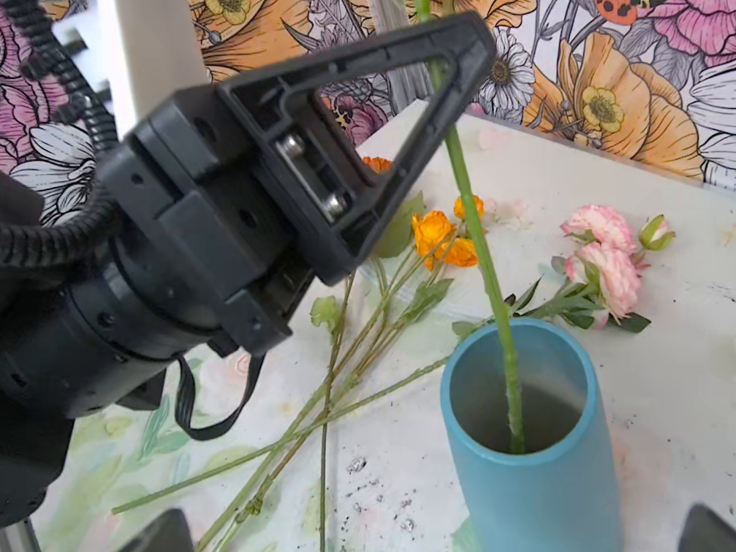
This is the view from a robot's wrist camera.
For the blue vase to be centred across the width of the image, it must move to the left.
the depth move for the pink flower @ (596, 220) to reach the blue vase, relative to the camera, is closer
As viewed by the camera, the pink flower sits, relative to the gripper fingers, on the right.
